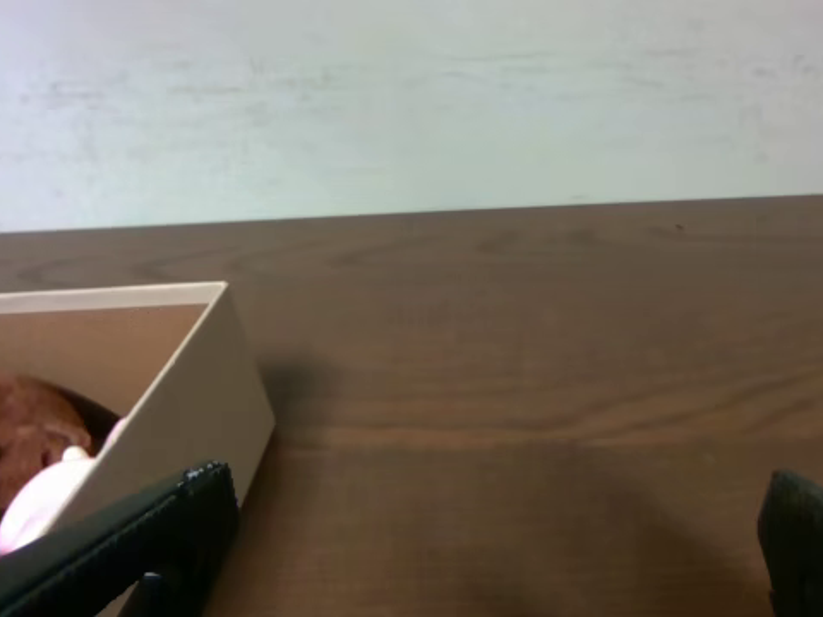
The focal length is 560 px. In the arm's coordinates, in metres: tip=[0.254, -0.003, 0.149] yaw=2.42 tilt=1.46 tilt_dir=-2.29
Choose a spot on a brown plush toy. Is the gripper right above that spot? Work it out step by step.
Brown plush toy: pixel (12, 419)
Spot straight below the gripper: below the image
Gap right in the image: about -0.236 m
Gap up in the image: about 0.132 m
Image right, in the arm's axes = (cos(yaw), sin(yaw)) = (cos(2.42), sin(2.42)) = (-0.751, 0.661)
Image up, in the arm's axes = (-sin(yaw), cos(yaw)) = (-0.661, -0.751)
Move = gap right * image right + gap up * image up = -0.236 * (-0.751, 0.661) + 0.132 * (-0.661, -0.751) = (0.090, -0.255) m
Goal = tip + move = (0.254, -0.003) + (0.090, -0.255) = (0.344, -0.258) m
Length of the move = sqrt(0.090^2 + (-0.255)^2) = 0.270 m
Lined up (within 0.02 m)? 0.270 >= 0.02, so no
